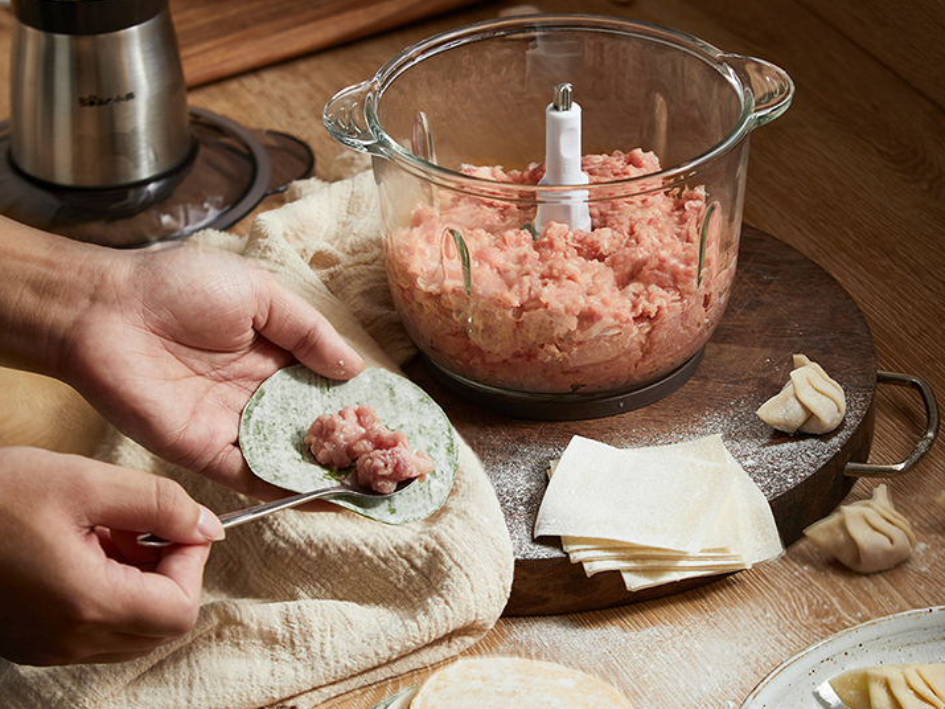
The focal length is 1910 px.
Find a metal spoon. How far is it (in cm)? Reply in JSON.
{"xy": [287, 501], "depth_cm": 78.3}
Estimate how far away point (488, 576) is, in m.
0.79
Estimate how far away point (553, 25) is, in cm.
92.1
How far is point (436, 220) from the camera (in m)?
0.85
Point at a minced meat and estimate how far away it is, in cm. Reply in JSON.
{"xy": [563, 285], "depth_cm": 82.4}
